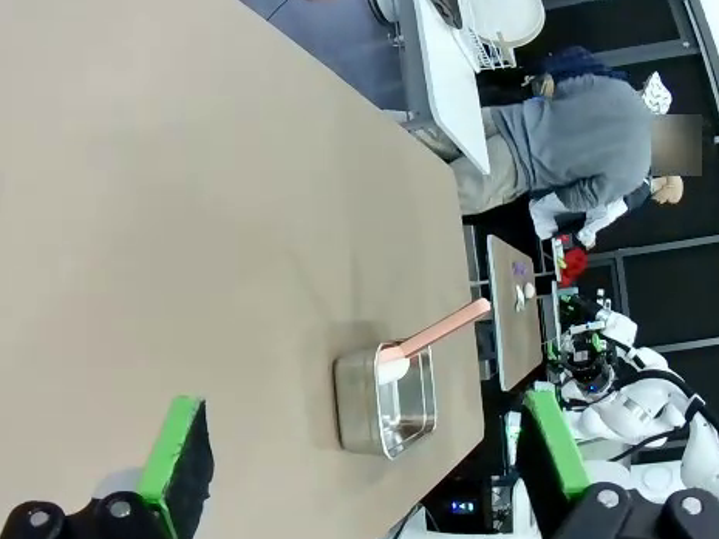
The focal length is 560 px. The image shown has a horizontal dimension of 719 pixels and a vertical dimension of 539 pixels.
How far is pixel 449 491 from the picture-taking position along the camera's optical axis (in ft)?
7.52

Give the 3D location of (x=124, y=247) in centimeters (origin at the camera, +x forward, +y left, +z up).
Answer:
(35.4, 15.7, 1.4)

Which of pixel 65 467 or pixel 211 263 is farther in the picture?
pixel 211 263

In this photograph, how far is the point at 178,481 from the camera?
123mm

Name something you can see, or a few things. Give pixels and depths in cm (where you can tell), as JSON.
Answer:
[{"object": "pan", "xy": [388, 403]}, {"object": "table", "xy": [98, 183], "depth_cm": 33.7}]

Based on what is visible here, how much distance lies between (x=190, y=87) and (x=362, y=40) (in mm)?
2659

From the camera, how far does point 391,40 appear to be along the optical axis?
10.753ft

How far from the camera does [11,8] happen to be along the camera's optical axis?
27.4 centimetres

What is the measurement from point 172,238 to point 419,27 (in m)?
1.04

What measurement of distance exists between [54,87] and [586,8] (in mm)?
5254

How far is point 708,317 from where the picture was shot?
3.87m

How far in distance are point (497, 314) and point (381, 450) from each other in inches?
60.87

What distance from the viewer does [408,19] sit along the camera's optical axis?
125.5cm

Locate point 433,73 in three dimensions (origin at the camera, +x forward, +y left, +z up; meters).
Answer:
(1.266, -0.176, 0.463)

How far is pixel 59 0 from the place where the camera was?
1.017ft

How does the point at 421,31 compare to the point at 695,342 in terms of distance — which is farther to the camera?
the point at 695,342

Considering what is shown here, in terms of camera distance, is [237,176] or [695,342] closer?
[237,176]

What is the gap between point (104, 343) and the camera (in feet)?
1.08
